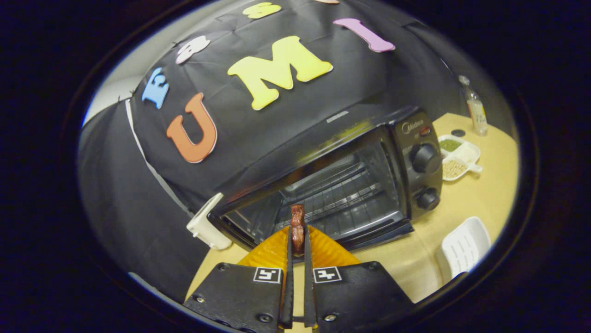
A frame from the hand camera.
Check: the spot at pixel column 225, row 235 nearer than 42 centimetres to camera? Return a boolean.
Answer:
True
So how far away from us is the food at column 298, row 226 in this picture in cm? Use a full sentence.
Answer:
The camera is separated from the food at column 298, row 226 by 13 centimetres.
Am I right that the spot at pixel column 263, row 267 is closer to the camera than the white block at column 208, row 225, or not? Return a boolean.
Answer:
True
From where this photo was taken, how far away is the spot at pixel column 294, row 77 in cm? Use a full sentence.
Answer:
The depth of the spot at pixel column 294, row 77 is 43 centimetres.
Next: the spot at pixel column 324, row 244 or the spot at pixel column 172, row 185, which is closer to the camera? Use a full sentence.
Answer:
Of the spot at pixel column 324, row 244 and the spot at pixel column 172, row 185, the one in front from the camera's view is the spot at pixel column 324, row 244.
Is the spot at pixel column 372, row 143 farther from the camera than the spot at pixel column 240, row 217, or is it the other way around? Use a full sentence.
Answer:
Of the two, the spot at pixel column 372, row 143 and the spot at pixel column 240, row 217, the farther is the spot at pixel column 240, row 217.
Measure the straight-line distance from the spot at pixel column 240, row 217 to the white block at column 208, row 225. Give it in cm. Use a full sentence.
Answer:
The 3D distance between the spot at pixel column 240, row 217 and the white block at column 208, row 225 comes to 28 centimetres.
